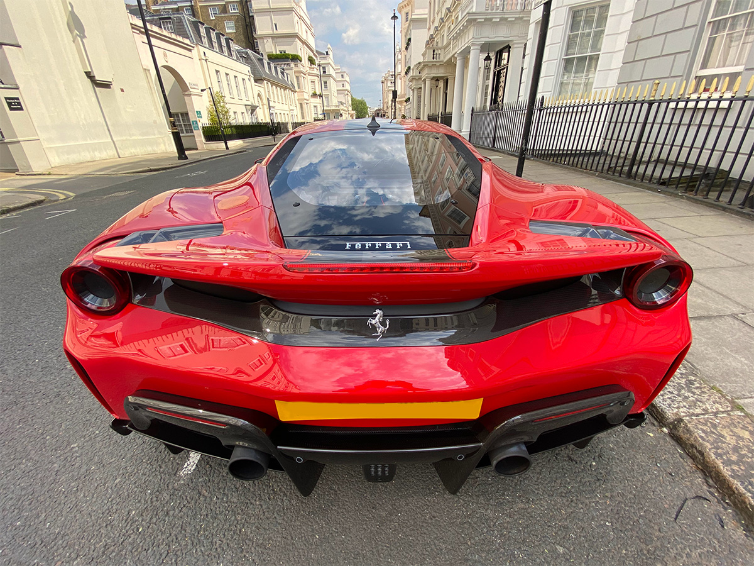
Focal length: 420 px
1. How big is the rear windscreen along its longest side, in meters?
0.95
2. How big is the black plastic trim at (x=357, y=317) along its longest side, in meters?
1.52
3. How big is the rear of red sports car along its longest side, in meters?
1.94
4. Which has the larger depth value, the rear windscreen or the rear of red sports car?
rear windscreen
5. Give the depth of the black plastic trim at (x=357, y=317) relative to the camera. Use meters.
1.32
